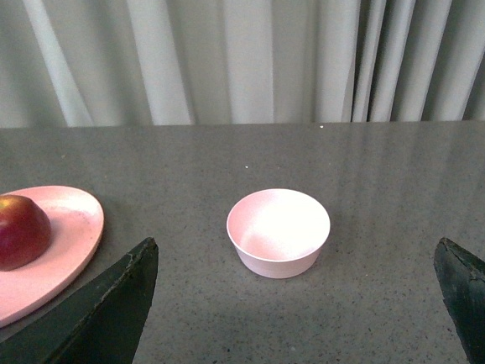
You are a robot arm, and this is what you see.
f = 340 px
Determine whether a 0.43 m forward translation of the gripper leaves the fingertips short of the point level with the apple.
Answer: no
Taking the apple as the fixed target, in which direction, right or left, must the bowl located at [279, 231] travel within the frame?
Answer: left
